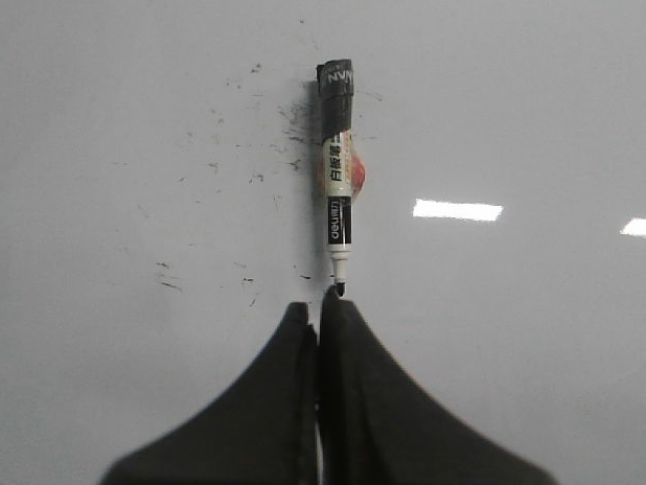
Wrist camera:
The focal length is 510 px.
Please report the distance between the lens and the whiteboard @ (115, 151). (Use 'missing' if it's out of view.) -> About 32.4 cm from the camera.
